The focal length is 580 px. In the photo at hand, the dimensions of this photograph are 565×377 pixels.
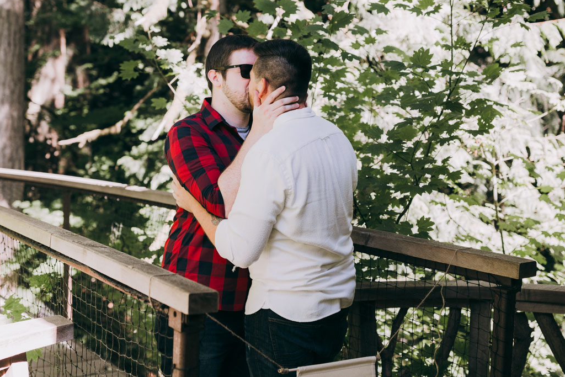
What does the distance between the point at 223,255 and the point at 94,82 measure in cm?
781

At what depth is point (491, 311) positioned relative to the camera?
230 cm

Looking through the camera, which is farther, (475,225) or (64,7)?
(64,7)

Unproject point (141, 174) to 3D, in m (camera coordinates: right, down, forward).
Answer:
(-1.74, -0.18, 7.10)

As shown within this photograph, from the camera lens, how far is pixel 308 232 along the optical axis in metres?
1.56

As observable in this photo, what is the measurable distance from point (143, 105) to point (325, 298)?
666cm

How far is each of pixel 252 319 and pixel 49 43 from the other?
7753mm

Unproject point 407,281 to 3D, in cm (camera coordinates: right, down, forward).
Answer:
(49, 36, 232)

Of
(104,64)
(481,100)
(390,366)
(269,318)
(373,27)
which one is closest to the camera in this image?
(269,318)

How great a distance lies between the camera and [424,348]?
3.40 m

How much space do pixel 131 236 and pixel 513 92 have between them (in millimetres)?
4623

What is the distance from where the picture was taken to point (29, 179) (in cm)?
434

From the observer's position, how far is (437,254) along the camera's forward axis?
194 centimetres

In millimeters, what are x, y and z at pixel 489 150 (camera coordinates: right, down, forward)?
(1639, -304, 4710)

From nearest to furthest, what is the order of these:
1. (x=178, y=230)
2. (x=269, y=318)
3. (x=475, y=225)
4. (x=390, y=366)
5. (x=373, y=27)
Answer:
(x=269, y=318), (x=178, y=230), (x=390, y=366), (x=475, y=225), (x=373, y=27)

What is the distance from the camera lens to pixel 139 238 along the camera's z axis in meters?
5.50

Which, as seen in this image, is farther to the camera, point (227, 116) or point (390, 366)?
point (390, 366)

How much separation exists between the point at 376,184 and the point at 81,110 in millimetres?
6649

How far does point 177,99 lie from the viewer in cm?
465

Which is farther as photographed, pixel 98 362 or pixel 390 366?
pixel 98 362

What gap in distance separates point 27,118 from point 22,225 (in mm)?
6662

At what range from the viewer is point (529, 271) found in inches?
68.6

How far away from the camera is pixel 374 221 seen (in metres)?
3.06
